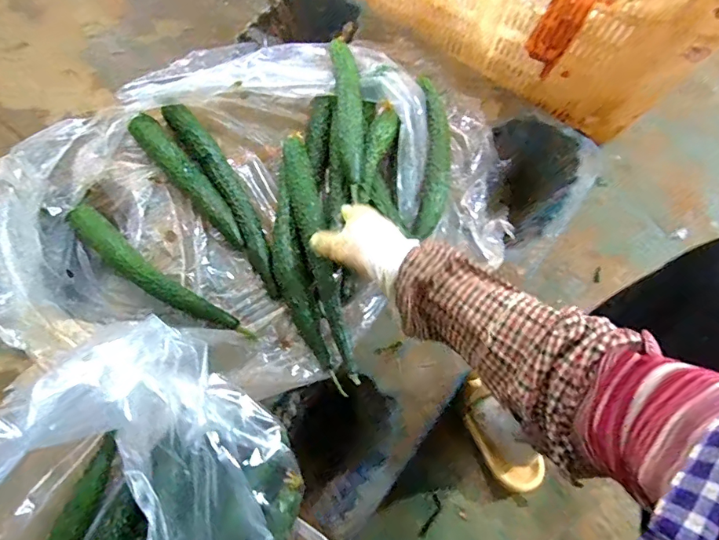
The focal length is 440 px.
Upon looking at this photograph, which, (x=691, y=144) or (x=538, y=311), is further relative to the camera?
(x=691, y=144)

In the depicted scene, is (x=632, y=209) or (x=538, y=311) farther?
(x=632, y=209)

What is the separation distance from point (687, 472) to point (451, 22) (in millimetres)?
759

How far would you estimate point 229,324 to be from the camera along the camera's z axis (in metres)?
0.552

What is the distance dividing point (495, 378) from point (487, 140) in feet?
1.404

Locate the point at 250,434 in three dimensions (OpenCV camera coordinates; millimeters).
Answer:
(-94, 141, 378)

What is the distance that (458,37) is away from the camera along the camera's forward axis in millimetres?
783

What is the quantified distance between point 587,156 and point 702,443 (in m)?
0.552

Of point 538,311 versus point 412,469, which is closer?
point 538,311

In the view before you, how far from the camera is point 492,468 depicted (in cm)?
63.1

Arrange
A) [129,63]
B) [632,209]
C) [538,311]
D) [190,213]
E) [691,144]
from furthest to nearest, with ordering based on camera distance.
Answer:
[691,144], [632,209], [129,63], [190,213], [538,311]

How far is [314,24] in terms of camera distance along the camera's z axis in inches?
31.23

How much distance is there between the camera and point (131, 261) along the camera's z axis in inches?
21.56

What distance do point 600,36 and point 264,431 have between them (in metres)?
0.716

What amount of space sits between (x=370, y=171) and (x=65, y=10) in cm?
58.2

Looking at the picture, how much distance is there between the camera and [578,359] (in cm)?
30.4

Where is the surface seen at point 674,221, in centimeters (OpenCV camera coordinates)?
(59.5, -9.1, 83.2)

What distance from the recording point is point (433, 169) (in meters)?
0.610

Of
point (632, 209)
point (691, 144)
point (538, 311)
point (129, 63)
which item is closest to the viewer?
point (538, 311)

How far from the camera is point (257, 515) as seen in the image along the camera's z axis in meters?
0.331

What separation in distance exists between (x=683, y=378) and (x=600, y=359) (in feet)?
0.168

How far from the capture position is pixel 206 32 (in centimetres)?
71.2

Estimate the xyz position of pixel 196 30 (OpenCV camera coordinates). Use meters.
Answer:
(-0.262, -0.385, 0.707)
